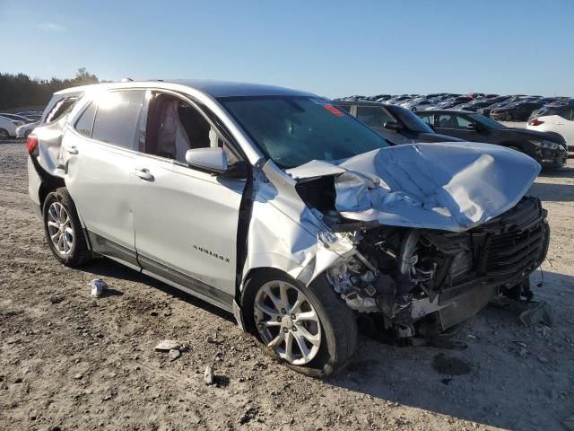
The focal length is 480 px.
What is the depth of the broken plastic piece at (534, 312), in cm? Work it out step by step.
Endpoints: (518, 316), (554, 317)
Physical span ≈ 28.7 cm
Span in the image = √((554 - 518)² + (317 - 316)²) = 36 px
Distance = focal length · physical span / span in the image = 480 · 28.7 / 36 = 382.7 cm
